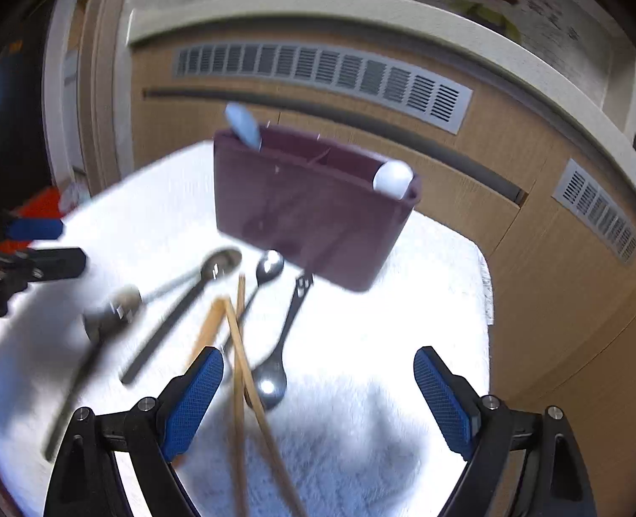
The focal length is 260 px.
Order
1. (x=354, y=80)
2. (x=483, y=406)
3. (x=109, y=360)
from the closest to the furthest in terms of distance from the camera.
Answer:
(x=483, y=406), (x=109, y=360), (x=354, y=80)

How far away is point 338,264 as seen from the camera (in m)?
0.229

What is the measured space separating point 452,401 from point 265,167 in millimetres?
198

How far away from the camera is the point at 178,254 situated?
0.233 metres

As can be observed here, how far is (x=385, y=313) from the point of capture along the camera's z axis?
231mm

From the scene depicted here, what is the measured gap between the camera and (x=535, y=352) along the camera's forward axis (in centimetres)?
44.3

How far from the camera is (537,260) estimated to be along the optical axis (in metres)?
0.351

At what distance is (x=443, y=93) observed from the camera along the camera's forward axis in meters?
0.292

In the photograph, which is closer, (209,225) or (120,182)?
(209,225)

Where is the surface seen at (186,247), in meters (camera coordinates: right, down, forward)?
(-0.134, -0.013, 0.241)

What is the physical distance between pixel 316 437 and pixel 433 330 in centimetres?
15.0

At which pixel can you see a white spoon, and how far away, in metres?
[393, 178], 0.224 metres

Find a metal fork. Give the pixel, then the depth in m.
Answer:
(297, 298), 0.224 m

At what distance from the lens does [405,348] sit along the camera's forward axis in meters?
0.205

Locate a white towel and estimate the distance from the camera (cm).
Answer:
[362,327], 21.4 cm

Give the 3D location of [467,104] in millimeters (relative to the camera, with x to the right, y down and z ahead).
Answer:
(216, -230, 285)

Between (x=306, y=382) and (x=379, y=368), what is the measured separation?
2.33 inches

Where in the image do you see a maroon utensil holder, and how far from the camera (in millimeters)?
(312, 209), 206 millimeters

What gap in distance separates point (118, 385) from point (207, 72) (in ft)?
1.793

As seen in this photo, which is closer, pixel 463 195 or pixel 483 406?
pixel 483 406

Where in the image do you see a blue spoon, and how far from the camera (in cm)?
(243, 125), 22.8 cm

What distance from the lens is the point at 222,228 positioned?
0.263 m
